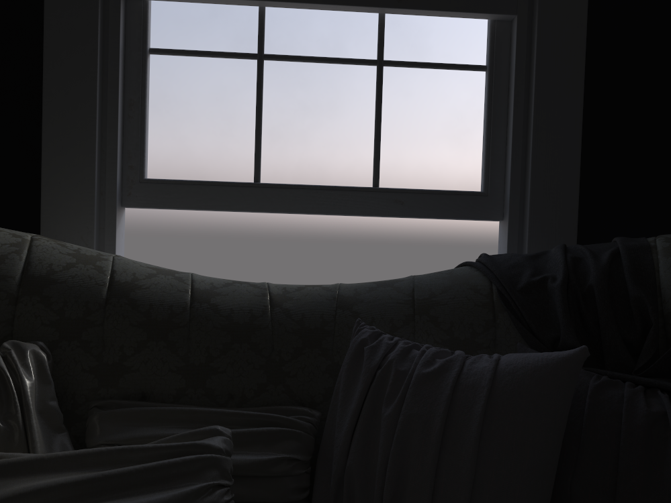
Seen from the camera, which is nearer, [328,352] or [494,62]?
[328,352]

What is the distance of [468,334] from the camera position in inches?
59.3

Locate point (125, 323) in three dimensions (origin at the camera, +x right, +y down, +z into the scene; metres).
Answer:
(-0.52, 0.18, 1.48)

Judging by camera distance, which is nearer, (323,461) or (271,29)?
(323,461)

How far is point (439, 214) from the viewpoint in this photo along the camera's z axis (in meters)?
2.15

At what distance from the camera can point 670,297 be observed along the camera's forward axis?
4.60ft

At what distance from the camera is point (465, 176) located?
2182 mm

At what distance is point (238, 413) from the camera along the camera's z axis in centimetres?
136

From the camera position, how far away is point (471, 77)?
2.18 m

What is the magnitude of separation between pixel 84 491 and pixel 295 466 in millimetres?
448

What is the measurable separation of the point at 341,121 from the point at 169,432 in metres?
1.27

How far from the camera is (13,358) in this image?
1.29 m

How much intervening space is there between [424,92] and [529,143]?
0.42 metres

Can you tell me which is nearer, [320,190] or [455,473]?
[455,473]

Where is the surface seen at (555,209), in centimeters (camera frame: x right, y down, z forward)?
(77, -15, 209)

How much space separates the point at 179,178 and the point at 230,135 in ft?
0.78

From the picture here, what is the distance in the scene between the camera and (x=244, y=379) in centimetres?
147

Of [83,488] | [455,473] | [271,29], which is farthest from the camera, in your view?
[271,29]

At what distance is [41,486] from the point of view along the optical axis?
1009mm

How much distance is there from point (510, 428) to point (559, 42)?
149cm

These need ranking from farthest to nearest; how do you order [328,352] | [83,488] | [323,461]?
1. [328,352]
2. [323,461]
3. [83,488]

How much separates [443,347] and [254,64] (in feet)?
4.09

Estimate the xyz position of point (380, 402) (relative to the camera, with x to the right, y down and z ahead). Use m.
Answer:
(0.10, 0.32, 1.27)
